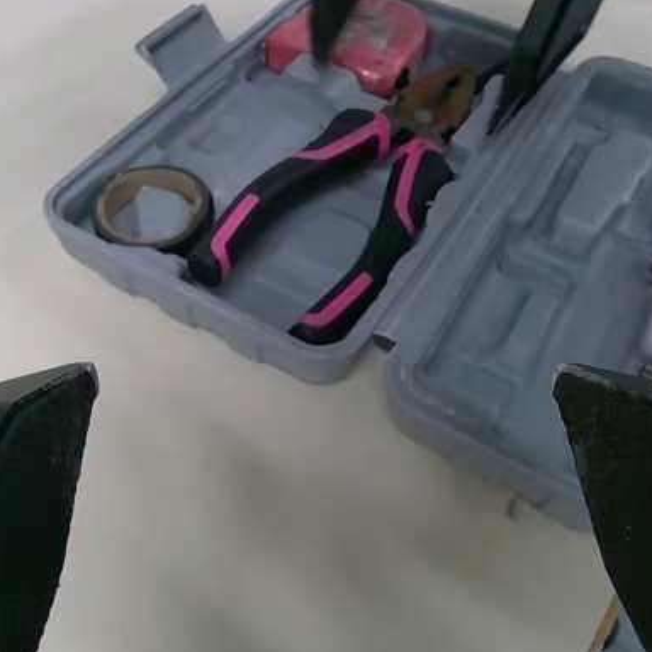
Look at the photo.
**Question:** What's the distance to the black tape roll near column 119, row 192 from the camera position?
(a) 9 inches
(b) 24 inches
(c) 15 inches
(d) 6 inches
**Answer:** a

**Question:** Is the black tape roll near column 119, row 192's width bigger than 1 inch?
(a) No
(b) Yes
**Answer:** b

